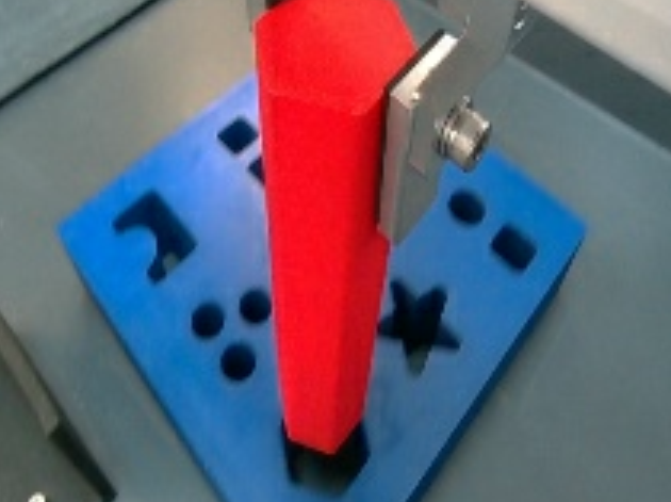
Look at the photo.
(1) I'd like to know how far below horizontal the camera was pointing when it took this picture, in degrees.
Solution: 52
